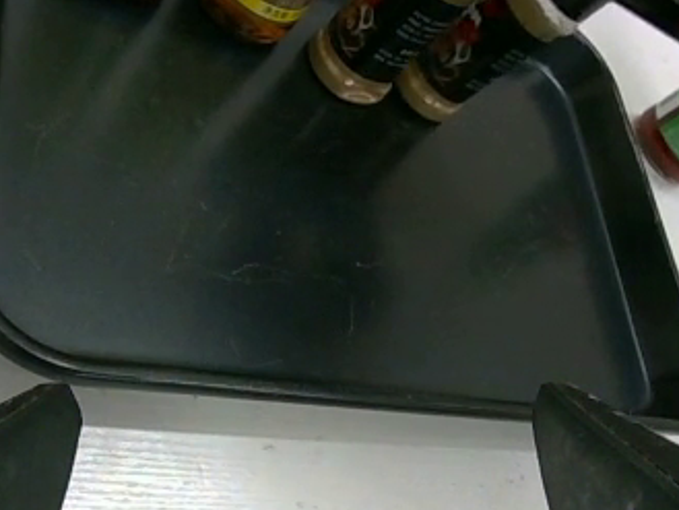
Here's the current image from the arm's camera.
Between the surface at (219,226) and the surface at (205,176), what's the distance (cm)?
2.0 cm

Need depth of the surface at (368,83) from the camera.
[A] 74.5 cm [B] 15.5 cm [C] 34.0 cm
C

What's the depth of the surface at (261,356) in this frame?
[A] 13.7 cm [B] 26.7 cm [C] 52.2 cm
B

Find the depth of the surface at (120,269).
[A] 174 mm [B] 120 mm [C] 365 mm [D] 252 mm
D

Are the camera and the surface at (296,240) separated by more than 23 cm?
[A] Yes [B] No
A

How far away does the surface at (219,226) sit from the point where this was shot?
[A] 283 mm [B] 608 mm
A

